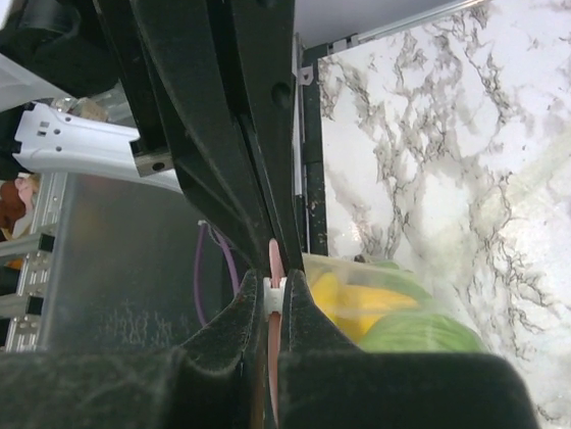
Operator: Give an estimate of the distance between the zipper at (274, 259) and the spot at pixel (393, 203).
[A] 11.4 centimeters
[B] 20.4 centimeters
[C] 36.3 centimeters
Robot: C
Operator: How far do you reckon the spot at pixel (271, 290) is from the spot at pixel (508, 422)?
[A] 35.5 centimeters
[B] 18.2 centimeters
[C] 9.3 centimeters
[D] 4.8 centimeters
Robot: C
Operator: between the zipper at (274, 259) and the spot at pixel (508, 422) which is further from camera
[A] the spot at pixel (508, 422)
[B] the zipper at (274, 259)
Robot: B
Operator: From this vantage point, how far off is the spot at pixel (182, 180)?
[A] 11.8 centimeters
[B] 7.4 centimeters
[C] 30.1 centimeters
[D] 18.9 centimeters
Robot: D
Operator: what is distance of the spot at pixel (271, 290) to the camera
[A] 21.1 centimeters
[B] 12.0 centimeters
Robot: B
